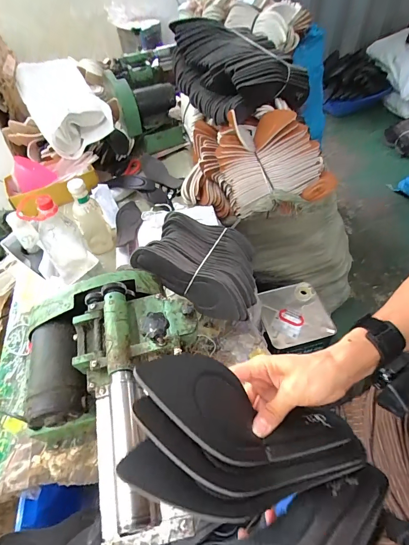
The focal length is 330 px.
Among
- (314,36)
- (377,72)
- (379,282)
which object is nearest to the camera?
(314,36)

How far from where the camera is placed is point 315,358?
0.332 metres

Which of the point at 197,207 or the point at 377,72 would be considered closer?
the point at 197,207

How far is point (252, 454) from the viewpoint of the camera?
28.4 centimetres

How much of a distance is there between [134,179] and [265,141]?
0.439 m

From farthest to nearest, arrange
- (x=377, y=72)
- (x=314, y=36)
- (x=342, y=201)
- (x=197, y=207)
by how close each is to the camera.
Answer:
(x=377, y=72)
(x=342, y=201)
(x=314, y=36)
(x=197, y=207)

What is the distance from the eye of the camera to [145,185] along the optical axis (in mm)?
1066

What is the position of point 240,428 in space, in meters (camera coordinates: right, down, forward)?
(0.032, 0.143, 0.298)

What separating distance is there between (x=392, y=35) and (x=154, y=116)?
2023 mm

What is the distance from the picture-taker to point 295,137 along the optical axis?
84.0 centimetres

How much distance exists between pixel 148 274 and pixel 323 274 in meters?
0.865

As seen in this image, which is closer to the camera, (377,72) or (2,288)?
(2,288)

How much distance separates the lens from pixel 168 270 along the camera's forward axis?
0.659 metres

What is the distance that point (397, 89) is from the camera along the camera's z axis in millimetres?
2199

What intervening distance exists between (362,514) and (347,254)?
1115 mm

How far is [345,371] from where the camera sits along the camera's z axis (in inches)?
12.88

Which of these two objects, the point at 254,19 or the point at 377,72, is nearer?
the point at 254,19

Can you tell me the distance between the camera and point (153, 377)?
0.847 ft

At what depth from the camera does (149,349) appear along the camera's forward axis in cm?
47.9

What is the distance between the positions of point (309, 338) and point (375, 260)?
818mm

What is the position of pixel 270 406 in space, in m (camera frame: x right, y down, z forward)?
(0.065, 0.132, 0.321)

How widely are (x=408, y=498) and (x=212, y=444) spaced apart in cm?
28.4

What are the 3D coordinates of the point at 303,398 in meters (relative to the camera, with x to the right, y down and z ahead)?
(0.095, 0.121, 0.314)
